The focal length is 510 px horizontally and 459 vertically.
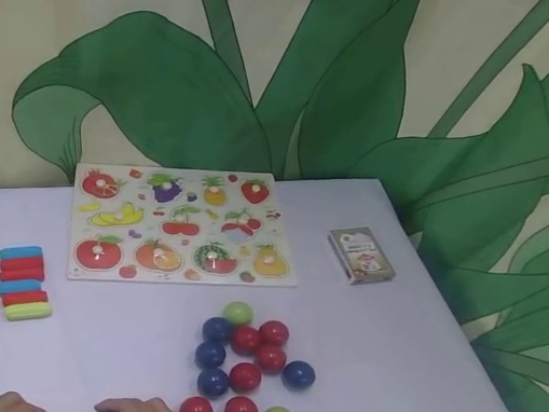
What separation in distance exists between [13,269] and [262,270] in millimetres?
318

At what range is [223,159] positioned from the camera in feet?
2.543

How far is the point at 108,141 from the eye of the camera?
730 millimetres

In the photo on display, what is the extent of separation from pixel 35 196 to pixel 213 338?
322mm

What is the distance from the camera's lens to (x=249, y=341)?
1.892ft

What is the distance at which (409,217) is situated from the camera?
85.9 cm

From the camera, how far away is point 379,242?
760 millimetres

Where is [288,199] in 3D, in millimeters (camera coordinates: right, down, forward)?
(18, -9, 783)

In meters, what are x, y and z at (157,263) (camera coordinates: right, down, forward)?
(-0.146, 0.080, 0.636)

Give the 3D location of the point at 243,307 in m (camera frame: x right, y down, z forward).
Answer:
(-0.034, 0.133, 0.603)

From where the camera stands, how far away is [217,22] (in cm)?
59.3

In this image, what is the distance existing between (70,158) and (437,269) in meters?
0.549

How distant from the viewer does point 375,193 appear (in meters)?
0.849

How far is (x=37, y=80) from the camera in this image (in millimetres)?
566

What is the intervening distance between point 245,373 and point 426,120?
46.4 cm

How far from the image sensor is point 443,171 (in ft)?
2.622
